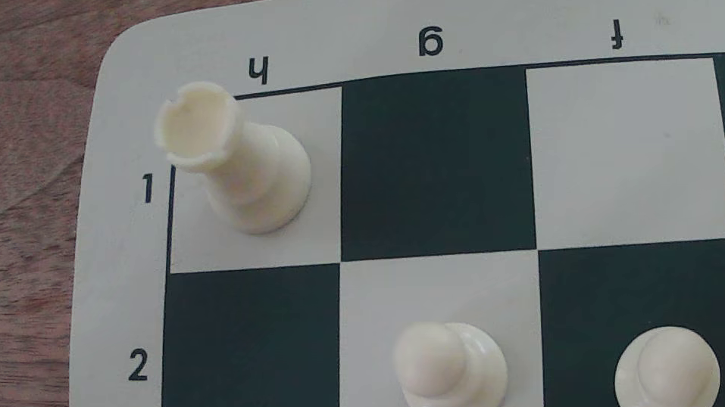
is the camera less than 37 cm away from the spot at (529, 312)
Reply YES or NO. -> YES.
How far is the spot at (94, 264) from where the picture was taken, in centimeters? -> 19.4
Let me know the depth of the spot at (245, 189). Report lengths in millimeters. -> 172
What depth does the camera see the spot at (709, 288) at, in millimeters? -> 159
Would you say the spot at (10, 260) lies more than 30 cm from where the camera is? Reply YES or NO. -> NO.
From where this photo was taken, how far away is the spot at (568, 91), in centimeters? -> 17.7
